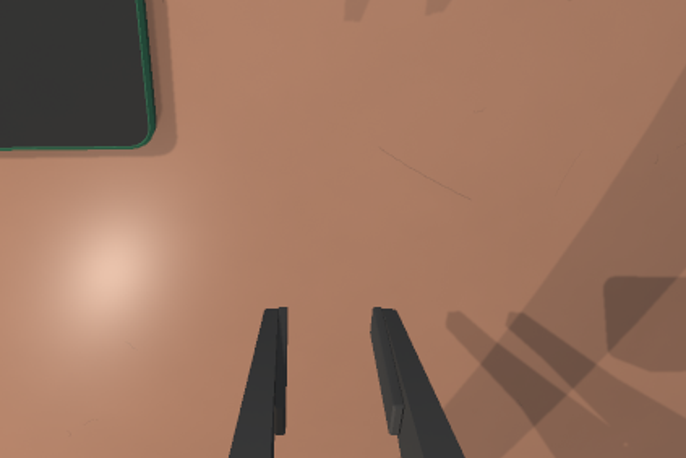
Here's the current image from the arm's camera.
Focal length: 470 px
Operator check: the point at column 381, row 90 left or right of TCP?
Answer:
It's right for the point at column 381, row 90.
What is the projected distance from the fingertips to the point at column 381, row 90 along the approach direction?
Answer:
3.5 in or so.
